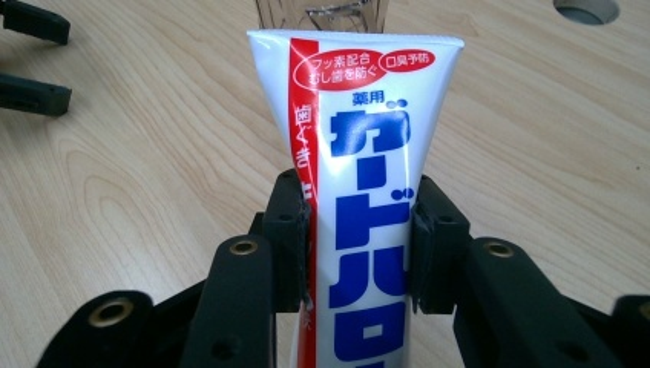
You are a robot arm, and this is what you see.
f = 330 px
From the camera, how far is the surface at (594,209)?
I'd estimate 7.5 inches.
distance from the surface at (594,209) to the surface at (609,281)?
Roughly 1.6 inches.
Would you say the surface at (336,140) or the surface at (152,278) is farther from the camera?
The surface at (152,278), I'd say.
Tell me the distance from the viewpoint to the surface at (518,258).
2.7 inches, roughly.
What is the range offset of the surface at (589,152) behind the surface at (609,281)?
The surface at (589,152) sits 1.4 inches further back.
